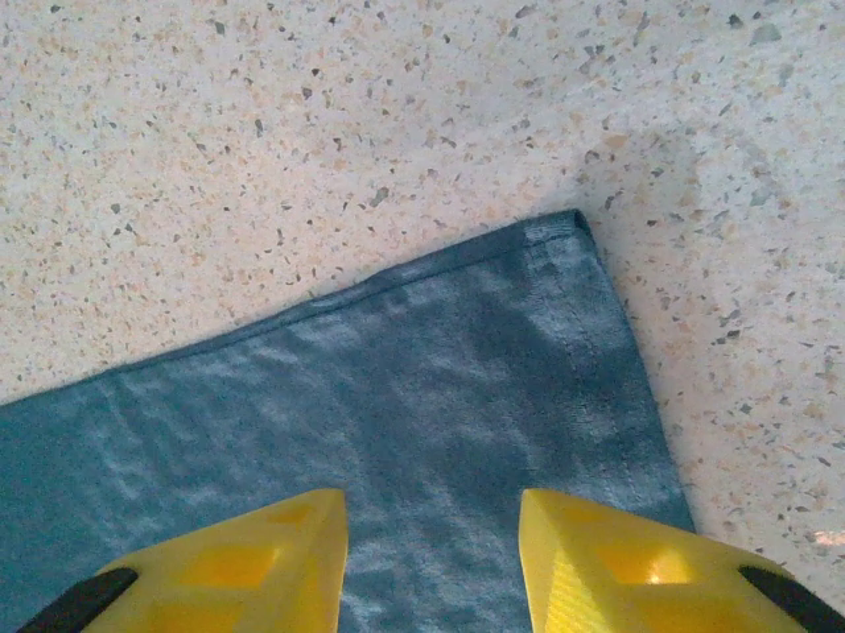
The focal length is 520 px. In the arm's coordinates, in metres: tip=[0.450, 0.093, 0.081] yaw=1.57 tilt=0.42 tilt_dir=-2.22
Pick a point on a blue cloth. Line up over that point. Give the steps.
Blue cloth: at (470, 376)
Going straight down, the gripper lands at: (507, 392)
Error right in the picture ≈ -0.011 m
Error up in the picture ≈ 0.004 m
Picture right, in the arm's axes = (cos(yaw), sin(yaw)) = (cos(1.57), sin(1.57)) = (0.001, 1.000)
Picture up, in the arm's axes = (-sin(yaw), cos(yaw)) = (-1.000, 0.001)
Move = error right · picture right + error up · picture up = -0.011 · (0.001, 1.000) + 0.004 · (-1.000, 0.001) = (-0.004, -0.011) m
Target = tip + move = (0.450, 0.093) + (-0.004, -0.011) = (0.446, 0.082) m
Length of the move = √((-0.004)² + (-0.011)²) = 0.012 m
Lined up before moving (within 0.02 m)? 0.012 < 0.02, so yes
